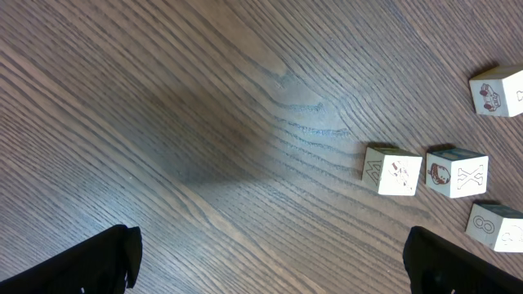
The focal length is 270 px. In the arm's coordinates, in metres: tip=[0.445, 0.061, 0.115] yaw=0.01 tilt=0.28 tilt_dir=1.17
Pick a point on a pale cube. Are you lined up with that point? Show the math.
Pale cube: pixel (496, 86)
Where the gripper would land: (244, 159)
Offset right in the picture ≈ 0.184 m
Offset up in the picture ≈ 0.061 m
Picture right, in the arm's axes = (cos(yaw), sin(yaw)) = (cos(0.01), sin(0.01)) = (1.000, 0.010)
Picture up, in the arm's axes = (-sin(yaw), cos(yaw)) = (-0.010, 1.000)
Move = offset right × picture right + offset up × picture up = 0.184 × (1.000, 0.010) + 0.061 × (-0.010, 1.000) = (0.183, 0.063) m
Target = tip + move = (0.445, 0.061) + (0.183, 0.063) = (0.628, 0.124) m
Length of the move = √(0.183² + 0.063²) = 0.194 m
Lined up (within 0.02 m)? 0.194 ≥ 0.02, so no
